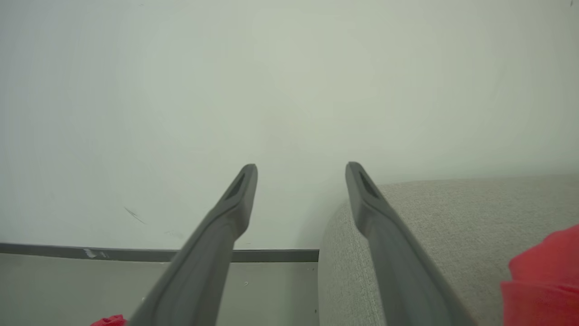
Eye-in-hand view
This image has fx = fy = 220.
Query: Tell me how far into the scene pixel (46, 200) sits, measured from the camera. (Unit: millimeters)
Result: ~535 mm
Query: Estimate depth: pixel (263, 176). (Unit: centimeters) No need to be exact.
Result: ~46 cm
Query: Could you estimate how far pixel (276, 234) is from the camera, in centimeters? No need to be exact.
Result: ~55 cm
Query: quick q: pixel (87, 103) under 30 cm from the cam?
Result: no
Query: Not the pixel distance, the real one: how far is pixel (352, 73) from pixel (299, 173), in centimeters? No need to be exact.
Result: ~20 cm
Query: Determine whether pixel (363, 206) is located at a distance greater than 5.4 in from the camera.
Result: no
